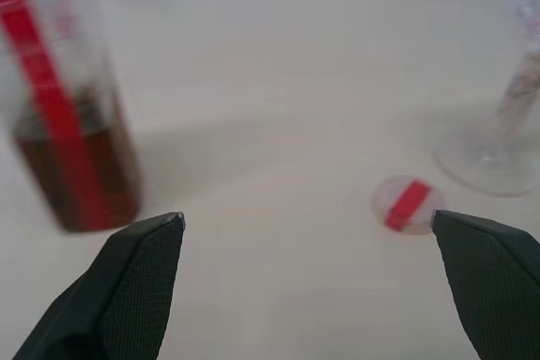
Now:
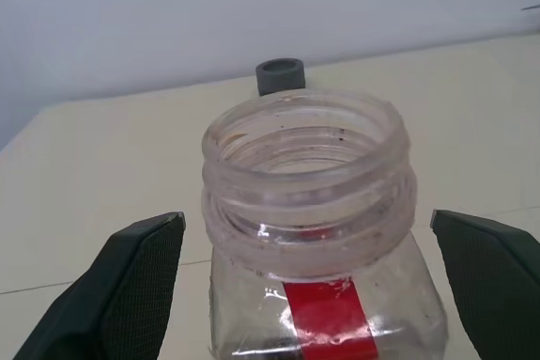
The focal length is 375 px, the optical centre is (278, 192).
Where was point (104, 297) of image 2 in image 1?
on the gripper
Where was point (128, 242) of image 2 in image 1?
on the gripper
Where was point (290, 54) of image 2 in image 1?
out of view
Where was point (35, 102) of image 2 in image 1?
out of view
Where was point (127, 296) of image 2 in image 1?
on the gripper
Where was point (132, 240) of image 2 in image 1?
on the gripper
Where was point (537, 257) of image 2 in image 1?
on the gripper
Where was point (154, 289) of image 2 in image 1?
on the gripper
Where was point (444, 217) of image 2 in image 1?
on the gripper
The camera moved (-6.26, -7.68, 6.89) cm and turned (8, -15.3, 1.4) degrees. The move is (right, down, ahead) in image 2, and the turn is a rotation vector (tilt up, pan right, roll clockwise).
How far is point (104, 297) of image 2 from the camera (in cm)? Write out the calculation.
In image 1: it moves with the camera, so can't triangulate
Estimated depth ≈ 6.0 cm
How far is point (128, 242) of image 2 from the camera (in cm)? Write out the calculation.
In image 1: it moves with the camera, so can't triangulate
Estimated depth ≈ 7.4 cm
